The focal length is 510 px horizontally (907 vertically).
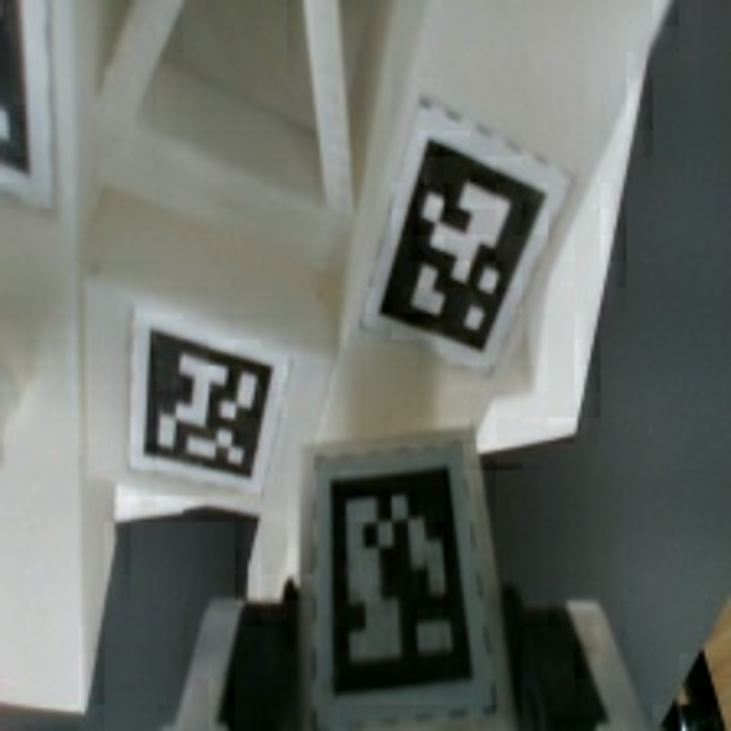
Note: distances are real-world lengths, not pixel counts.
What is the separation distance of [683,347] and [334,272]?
21.9 centimetres

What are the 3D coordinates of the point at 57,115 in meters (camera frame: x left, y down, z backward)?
(0.042, -0.018, -0.068)

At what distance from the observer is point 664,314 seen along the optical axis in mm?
236

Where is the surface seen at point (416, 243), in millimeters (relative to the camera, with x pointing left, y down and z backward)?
(-7, -11, -83)

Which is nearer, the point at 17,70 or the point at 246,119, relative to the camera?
the point at 17,70

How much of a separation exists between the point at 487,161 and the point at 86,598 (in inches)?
4.06

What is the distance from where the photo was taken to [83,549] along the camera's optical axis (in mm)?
108

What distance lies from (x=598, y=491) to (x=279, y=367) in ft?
0.836

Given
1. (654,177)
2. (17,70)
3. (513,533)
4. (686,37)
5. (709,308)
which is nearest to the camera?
(17,70)

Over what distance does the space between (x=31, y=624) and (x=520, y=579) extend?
28.1 cm

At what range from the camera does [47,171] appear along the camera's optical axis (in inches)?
2.80

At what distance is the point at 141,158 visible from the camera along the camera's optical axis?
0.265ft

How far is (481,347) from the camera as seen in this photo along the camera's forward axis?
3.70 inches

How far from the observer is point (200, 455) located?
100mm

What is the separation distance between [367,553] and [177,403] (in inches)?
1.58

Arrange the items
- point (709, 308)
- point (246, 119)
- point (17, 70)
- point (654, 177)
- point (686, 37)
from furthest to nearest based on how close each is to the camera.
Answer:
point (709, 308) > point (654, 177) > point (686, 37) > point (246, 119) > point (17, 70)

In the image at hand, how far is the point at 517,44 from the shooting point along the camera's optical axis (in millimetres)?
71

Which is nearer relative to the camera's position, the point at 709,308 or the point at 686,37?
the point at 686,37

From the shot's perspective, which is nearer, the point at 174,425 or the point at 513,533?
the point at 174,425

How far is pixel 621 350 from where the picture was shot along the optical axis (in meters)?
0.245

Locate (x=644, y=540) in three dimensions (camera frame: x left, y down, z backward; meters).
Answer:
(-0.171, 0.063, -0.323)

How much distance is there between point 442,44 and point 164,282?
0.048 metres

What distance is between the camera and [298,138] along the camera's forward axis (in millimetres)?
90
